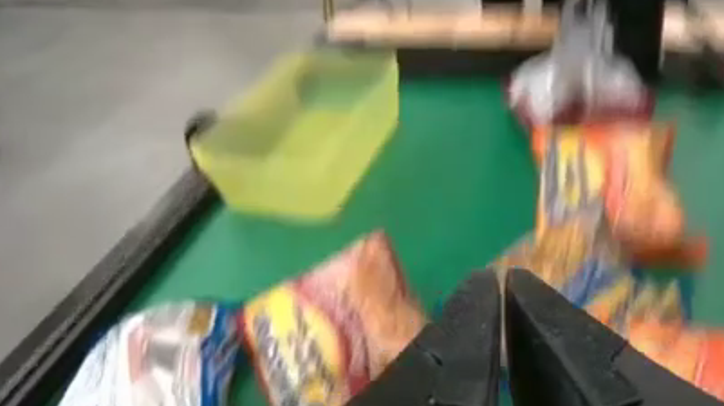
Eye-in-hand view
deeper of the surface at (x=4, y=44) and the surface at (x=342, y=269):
the surface at (x=4, y=44)
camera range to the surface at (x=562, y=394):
66 millimetres
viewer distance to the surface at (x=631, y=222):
389 millimetres
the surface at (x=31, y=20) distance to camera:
3808 millimetres
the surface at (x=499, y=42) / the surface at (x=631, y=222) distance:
347 millimetres
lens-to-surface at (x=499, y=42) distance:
669 millimetres
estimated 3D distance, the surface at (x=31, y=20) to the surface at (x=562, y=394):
4386 millimetres
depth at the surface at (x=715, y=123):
492 millimetres
